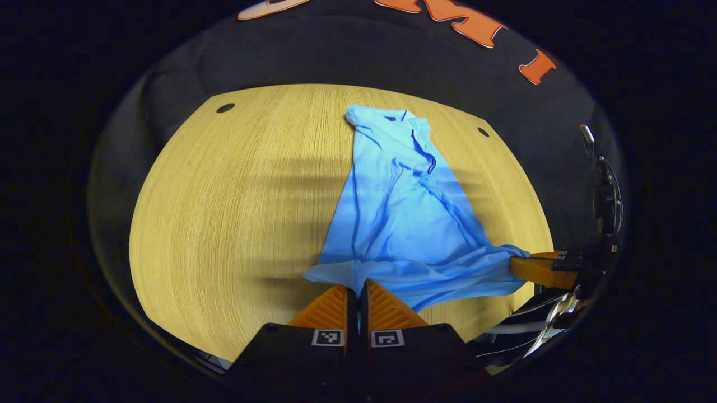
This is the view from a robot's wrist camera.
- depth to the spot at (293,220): 9.2 inches
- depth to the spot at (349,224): 9.5 inches
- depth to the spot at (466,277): 7.8 inches
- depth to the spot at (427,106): 19.3 inches
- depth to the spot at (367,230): 9.3 inches
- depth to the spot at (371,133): 12.9 inches
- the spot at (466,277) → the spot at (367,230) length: 6.4 inches
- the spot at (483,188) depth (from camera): 13.2 inches
